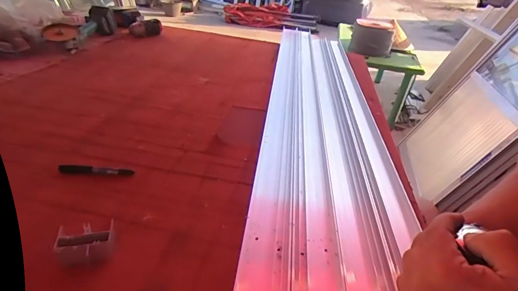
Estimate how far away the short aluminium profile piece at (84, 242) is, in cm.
47.0
